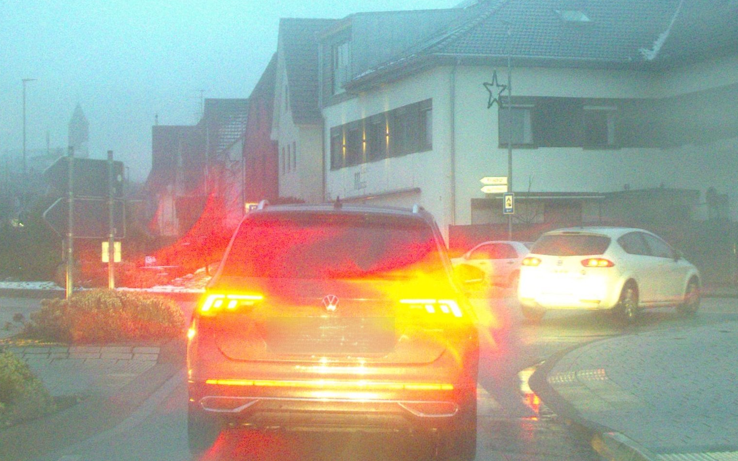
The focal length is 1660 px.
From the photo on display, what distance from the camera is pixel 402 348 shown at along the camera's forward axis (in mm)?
9538

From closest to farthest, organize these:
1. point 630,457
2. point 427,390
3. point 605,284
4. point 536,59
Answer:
point 427,390 < point 630,457 < point 605,284 < point 536,59

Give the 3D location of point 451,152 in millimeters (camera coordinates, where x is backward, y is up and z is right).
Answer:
(-54971, 2568, 2734)

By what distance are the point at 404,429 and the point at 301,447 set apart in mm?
601

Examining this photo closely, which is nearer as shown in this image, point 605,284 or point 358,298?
point 358,298

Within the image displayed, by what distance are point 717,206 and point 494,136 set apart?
7.61m

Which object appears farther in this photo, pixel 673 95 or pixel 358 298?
pixel 673 95

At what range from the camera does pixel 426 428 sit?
947 cm

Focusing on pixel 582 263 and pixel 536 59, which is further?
pixel 536 59

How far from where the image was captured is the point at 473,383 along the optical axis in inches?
374

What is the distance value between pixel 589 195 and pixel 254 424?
46.2m

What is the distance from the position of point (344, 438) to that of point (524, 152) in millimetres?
46137

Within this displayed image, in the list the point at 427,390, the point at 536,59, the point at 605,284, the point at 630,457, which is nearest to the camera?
the point at 427,390

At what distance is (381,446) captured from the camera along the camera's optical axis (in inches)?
372

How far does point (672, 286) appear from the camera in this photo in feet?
84.4

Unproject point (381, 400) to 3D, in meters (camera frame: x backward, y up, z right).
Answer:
(-9.45, -0.97, 0.07)

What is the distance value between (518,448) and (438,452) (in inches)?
77.5

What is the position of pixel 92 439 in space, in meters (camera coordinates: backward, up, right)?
(-11.26, -1.41, -1.88)

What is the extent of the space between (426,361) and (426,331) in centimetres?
18

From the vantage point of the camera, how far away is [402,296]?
9566mm

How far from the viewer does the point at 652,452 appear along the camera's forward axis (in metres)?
10.4

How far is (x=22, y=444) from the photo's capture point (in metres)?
10.3

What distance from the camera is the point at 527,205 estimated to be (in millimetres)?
51587
